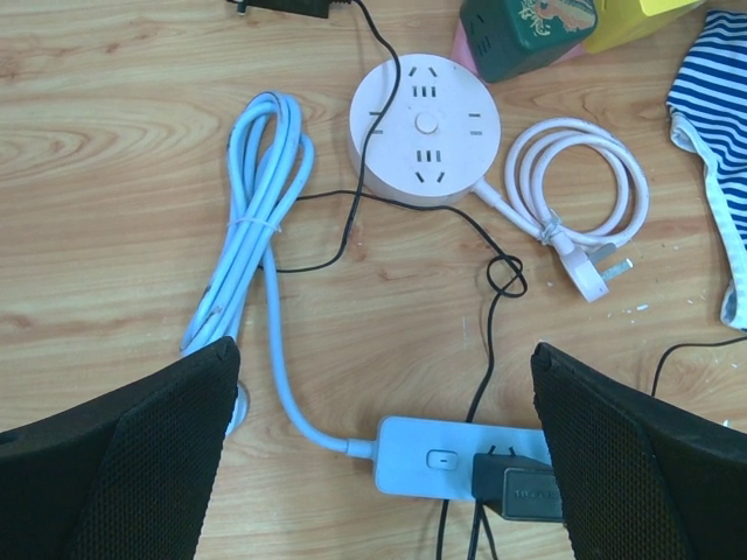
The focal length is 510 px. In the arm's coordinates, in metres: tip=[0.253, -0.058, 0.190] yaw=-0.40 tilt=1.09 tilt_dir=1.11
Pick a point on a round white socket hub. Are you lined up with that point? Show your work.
Round white socket hub: pixel (435, 137)
Where the gripper would land if lowered straight down: (352, 373)
Offset right in the image ≈ 0.048 m
Offset up in the image ≈ 0.152 m
Image right, in the arm's axes = (cos(yaw), sin(yaw)) = (cos(-0.40), sin(-0.40)) = (0.921, -0.389)
Image up, in the arm's axes = (-sin(yaw), cos(yaw)) = (0.389, 0.921)
Move = offset right × image right + offset up × image up = 0.048 × (0.921, -0.389) + 0.152 × (0.389, 0.921) = (0.103, 0.121) m
Goal = tip + move = (0.253, -0.058) + (0.103, 0.121) = (0.356, 0.063) m
Length of the move = √(0.103² + 0.121²) = 0.159 m
Lined up (within 0.02 m)? 0.159 ≥ 0.02, so no
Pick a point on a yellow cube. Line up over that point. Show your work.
Yellow cube: pixel (614, 32)
Where the gripper would land if lowered straight down: (352, 373)
Offset right in the image ≈ 0.160 m
Offset up in the image ≈ 0.218 m
Image right, in the arm's axes = (cos(yaw), sin(yaw)) = (cos(-0.40), sin(-0.40)) = (0.921, -0.389)
Image up, in the arm's axes = (-sin(yaw), cos(yaw)) = (0.389, 0.921)
Move = offset right × image right + offset up × image up = 0.160 × (0.921, -0.389) + 0.218 × (0.389, 0.921) = (0.232, 0.139) m
Goal = tip + move = (0.253, -0.058) + (0.232, 0.139) = (0.485, 0.081) m
Length of the move = √(0.232² + 0.139²) = 0.270 m
Lined up to begin with (within 0.02 m)? 0.270 ≥ 0.02, so no
